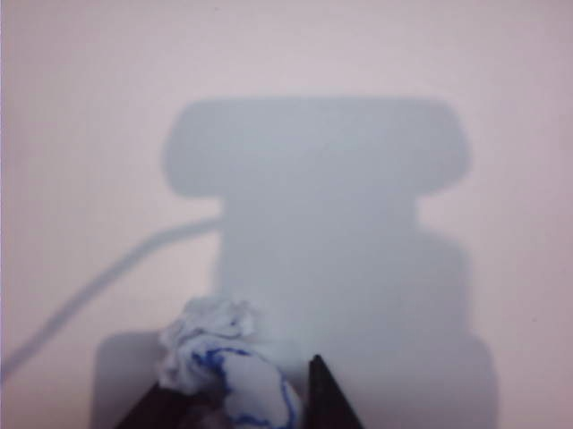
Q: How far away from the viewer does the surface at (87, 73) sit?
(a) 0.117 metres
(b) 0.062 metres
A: (a)
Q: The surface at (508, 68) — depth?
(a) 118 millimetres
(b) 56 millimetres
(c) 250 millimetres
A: (a)
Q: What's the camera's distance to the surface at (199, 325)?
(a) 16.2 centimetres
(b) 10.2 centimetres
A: (b)
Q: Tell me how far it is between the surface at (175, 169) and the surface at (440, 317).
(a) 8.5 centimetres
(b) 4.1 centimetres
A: (a)
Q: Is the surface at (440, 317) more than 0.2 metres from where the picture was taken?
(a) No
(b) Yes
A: (a)
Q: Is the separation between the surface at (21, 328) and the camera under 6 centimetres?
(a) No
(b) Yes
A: (a)
